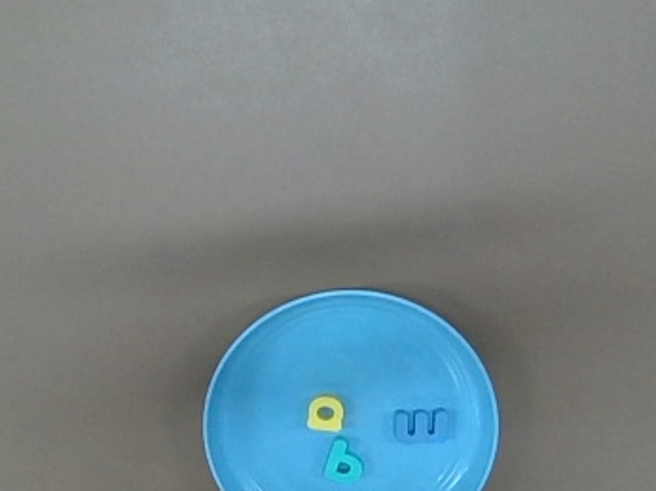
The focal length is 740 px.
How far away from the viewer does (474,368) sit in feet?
1.577

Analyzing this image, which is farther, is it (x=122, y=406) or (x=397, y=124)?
(x=122, y=406)

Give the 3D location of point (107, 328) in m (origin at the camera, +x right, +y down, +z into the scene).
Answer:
(-0.152, 0.057, 0.497)

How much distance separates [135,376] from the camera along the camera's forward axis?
0.503m

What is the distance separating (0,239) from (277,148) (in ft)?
0.643

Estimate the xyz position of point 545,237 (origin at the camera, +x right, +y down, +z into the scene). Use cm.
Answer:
(14.2, -0.4, 48.8)

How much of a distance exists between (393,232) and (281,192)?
0.255 feet

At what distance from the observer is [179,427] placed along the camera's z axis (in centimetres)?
51.0

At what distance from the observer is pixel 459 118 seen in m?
0.474

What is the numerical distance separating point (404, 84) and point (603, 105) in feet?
0.413

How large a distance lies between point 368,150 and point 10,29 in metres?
0.238

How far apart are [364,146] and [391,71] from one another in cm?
4.9

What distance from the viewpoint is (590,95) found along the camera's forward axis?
1.550 ft

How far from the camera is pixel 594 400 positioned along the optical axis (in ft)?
1.666

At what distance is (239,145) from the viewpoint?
1.562 feet

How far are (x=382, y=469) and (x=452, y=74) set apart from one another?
0.269 metres

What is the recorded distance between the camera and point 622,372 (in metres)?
0.504

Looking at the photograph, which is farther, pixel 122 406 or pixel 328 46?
pixel 122 406

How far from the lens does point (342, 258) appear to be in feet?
1.607

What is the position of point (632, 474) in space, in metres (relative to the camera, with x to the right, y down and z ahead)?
(0.216, 0.164, 0.518)
